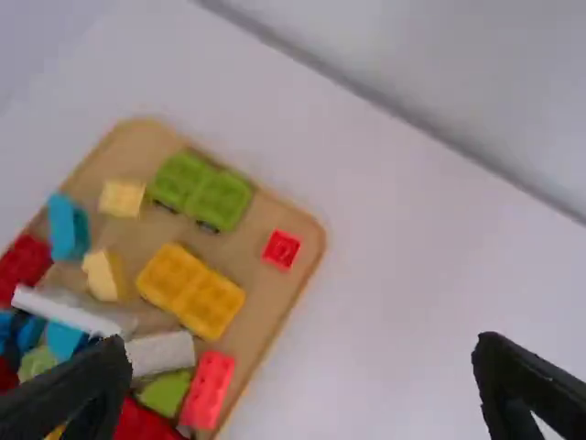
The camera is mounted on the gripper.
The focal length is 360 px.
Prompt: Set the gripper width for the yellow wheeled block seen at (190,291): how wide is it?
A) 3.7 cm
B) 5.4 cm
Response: B)

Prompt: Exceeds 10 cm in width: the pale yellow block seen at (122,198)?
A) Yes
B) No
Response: B)

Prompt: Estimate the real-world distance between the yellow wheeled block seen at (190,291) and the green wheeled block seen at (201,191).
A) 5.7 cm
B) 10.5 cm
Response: B)

